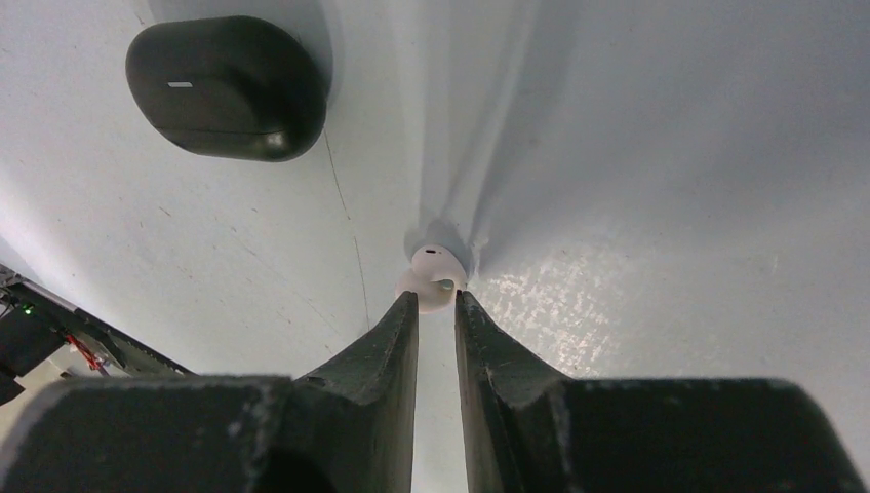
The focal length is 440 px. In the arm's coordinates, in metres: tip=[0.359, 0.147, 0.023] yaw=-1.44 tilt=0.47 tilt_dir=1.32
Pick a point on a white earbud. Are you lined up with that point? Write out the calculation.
White earbud: pixel (436, 277)
Where the gripper would land: (444, 287)
Error right in the image ~ -0.002 m
Error up in the image ~ 0.004 m
Image right, in the arm's axes = (cos(yaw), sin(yaw)) = (cos(-1.44), sin(-1.44)) = (0.130, -0.991)
Image up, in the arm's axes = (-sin(yaw), cos(yaw)) = (0.991, 0.130)
Move = error right * image right + error up * image up = -0.002 * (0.130, -0.991) + 0.004 * (0.991, 0.130) = (0.004, 0.003) m
Target = tip + move = (0.359, 0.147) + (0.004, 0.003) = (0.363, 0.150) m
Length of the move = sqrt(0.004**2 + 0.003**2) = 0.005 m
Lined up (within 0.02 m)? 0.005 < 0.02, so yes
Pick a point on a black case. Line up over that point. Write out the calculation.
Black case: pixel (228, 89)
Where the gripper would land: (444, 287)
Error right in the image ~ -0.052 m
Error up in the image ~ 0.068 m
Image right, in the arm's axes = (cos(yaw), sin(yaw)) = (cos(-1.44), sin(-1.44)) = (0.130, -0.991)
Image up, in the arm's axes = (-sin(yaw), cos(yaw)) = (0.991, 0.130)
Move = error right * image right + error up * image up = -0.052 * (0.130, -0.991) + 0.068 * (0.991, 0.130) = (0.061, 0.060) m
Target = tip + move = (0.359, 0.147) + (0.061, 0.060) = (0.420, 0.207) m
Length of the move = sqrt(0.061**2 + 0.060**2) = 0.086 m
Lined up before moving (within 0.02 m)? 0.086 >= 0.02, so no
